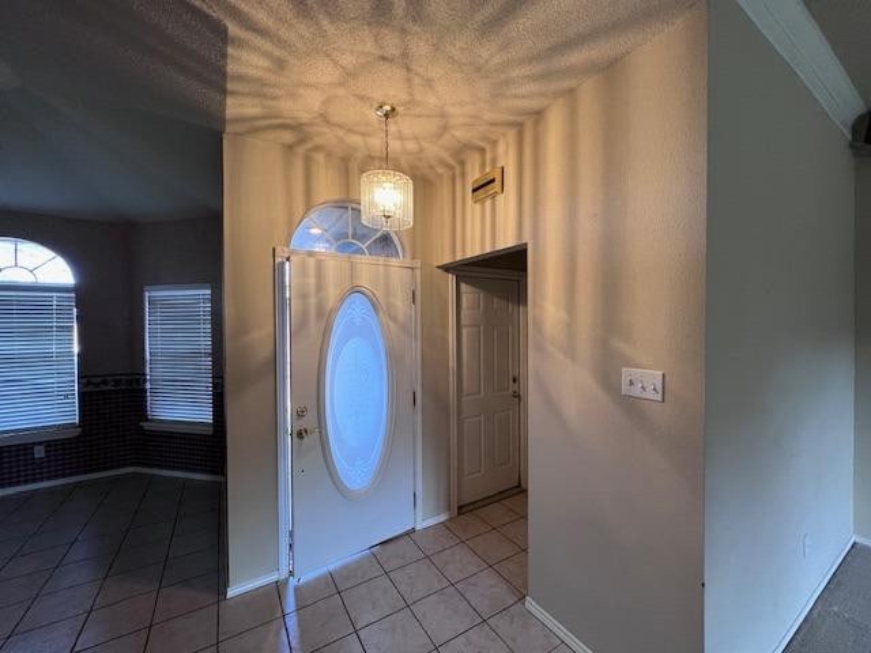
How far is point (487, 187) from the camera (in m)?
2.193
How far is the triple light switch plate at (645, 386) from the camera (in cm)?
139.9
